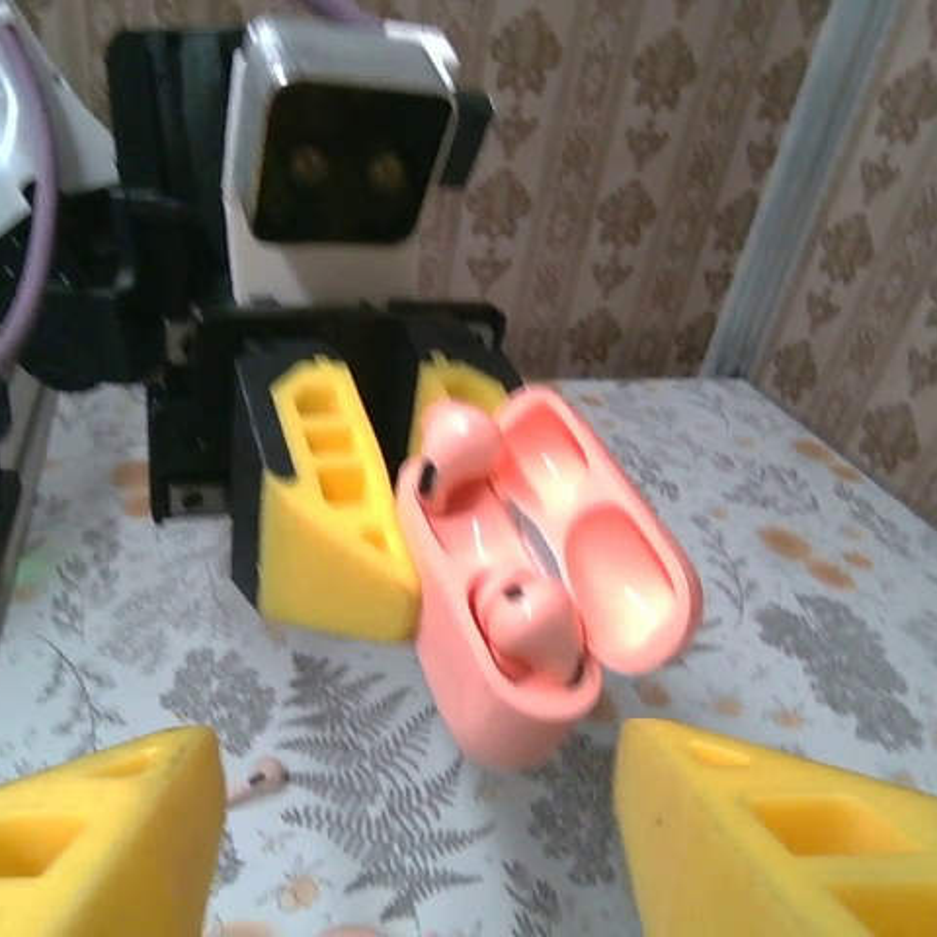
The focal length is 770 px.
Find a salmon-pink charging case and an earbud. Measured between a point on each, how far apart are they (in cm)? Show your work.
Salmon-pink charging case: pixel (526, 492), depth ≈ 14.9 cm
Earbud: pixel (526, 613), depth ≈ 12.0 cm
Offset in the image plane ≈ 1.9 cm
Depth offset = 14.9 − 12.0 = 2.9 cm
Distance = √(offset in the image plane² + depth offset²) = √(1.9² + 2.9²) = 3.5 cm
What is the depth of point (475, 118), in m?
0.178
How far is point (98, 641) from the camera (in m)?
0.427
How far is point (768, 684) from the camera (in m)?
0.461
